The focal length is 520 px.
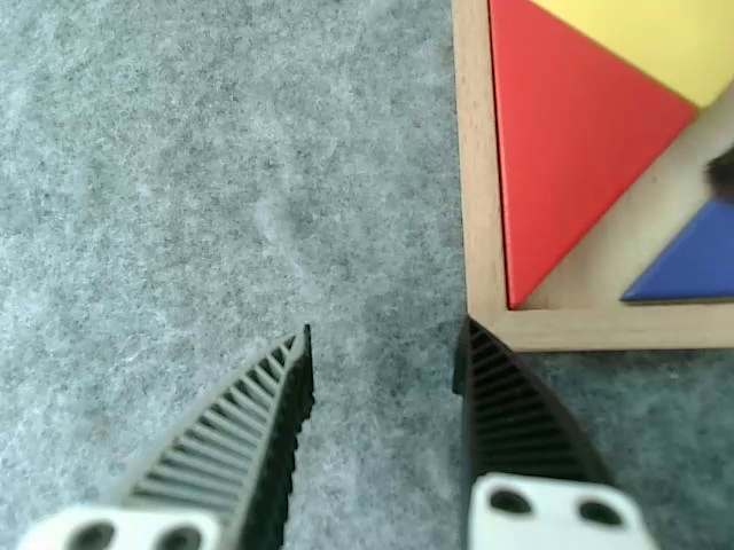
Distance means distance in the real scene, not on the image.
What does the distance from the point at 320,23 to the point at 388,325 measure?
10.1 centimetres

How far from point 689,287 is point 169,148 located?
15.7 centimetres

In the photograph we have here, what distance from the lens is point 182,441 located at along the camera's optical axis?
9.0cm

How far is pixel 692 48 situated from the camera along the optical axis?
0.433 feet

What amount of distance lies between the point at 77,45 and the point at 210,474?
0.17 m

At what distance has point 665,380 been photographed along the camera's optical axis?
131mm

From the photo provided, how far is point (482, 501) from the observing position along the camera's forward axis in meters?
0.07

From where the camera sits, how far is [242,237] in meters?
0.16

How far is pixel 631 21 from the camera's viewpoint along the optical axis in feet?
0.45

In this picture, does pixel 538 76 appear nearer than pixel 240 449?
No

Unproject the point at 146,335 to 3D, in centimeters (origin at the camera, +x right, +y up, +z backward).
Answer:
(-6.9, -1.8, -16.3)

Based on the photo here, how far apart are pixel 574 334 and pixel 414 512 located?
62 millimetres

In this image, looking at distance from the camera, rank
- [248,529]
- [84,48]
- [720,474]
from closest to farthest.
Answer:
[248,529] < [720,474] < [84,48]

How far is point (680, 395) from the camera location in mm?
130

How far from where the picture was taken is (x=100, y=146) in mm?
177

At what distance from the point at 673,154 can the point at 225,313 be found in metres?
0.13

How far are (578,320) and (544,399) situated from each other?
4.6cm

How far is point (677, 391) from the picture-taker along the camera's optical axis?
0.426ft

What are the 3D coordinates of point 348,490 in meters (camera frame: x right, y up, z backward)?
(-0.005, -0.058, -0.141)

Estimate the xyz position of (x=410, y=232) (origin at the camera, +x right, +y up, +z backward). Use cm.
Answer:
(1.3, 1.3, -15.1)

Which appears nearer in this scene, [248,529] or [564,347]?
[248,529]

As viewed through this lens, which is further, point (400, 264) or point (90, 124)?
point (90, 124)

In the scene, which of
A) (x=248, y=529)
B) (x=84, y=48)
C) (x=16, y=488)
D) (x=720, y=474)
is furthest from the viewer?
(x=84, y=48)
